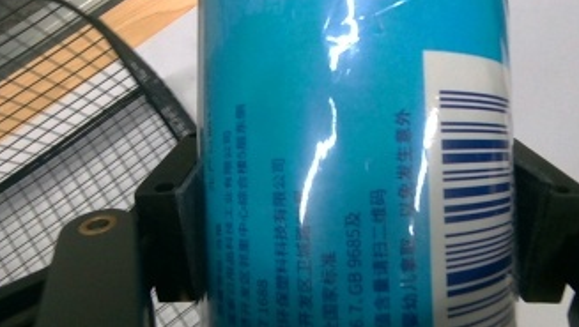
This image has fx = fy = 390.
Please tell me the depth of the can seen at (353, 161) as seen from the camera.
6.2 cm

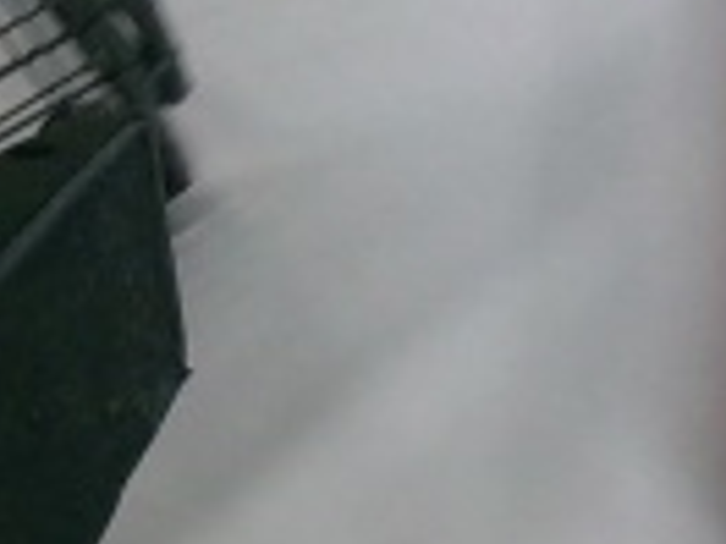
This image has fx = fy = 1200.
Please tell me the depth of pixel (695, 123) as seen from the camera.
18.7 cm

